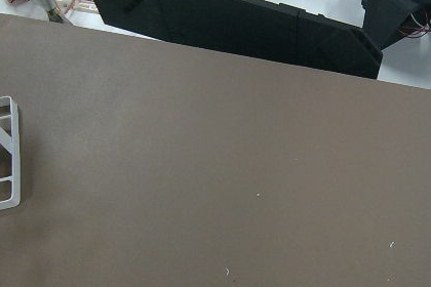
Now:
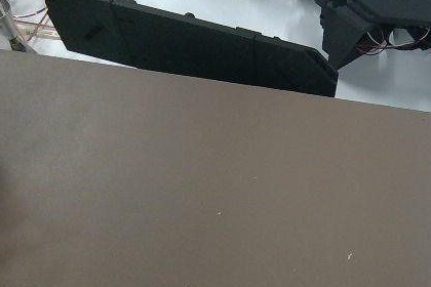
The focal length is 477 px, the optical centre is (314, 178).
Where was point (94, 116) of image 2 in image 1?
[133, 91]
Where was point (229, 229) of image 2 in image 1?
[268, 211]
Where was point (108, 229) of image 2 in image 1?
[146, 206]
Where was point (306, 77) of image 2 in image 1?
[349, 57]
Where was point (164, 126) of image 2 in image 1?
[203, 103]
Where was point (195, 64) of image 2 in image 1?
[234, 41]
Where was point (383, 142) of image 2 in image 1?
[428, 128]
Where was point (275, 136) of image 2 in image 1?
[316, 118]
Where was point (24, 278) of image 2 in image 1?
[61, 252]
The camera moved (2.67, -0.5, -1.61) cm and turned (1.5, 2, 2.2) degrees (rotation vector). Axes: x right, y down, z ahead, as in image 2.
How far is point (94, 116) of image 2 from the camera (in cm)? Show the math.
In image 1: (133, 91)
Lens distortion: small
Without the rotation = (133, 91) rotated by (-1.5, -2, -2.2) degrees = (111, 110)
Disparity in x = 111 − 94 = 17 px
Pixels from centre = 111 − 314 = -203 px
Depth = (focal length × move right − pixels from centre × move ahead) ÷ disparity = (477 × 2.67 − (-203) × (-1.61)) ÷ 17 = (1273.59 − 326.83) ÷ 17 = 946.76 ÷ 17 = 55.7 cm
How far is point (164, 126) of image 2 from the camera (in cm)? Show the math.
In image 1: (203, 103)
Lens distortion: small
Without the rotation = (203, 103) rotated by (-1.5, -2, -2.2) degrees = (183, 120)
Disparity in x = 183 − 164 = 19 px
Pixels from centre = 183 − 314 = -131 px
Depth = (focal length × move right − pixels from centre × move ahead) ÷ disparity = (477 × 2.67 − (-131) × (-1.61)) ÷ 19 = (1273.59 − 210.91) ÷ 19 = 1062.68 ÷ 19 = 55.9 cm
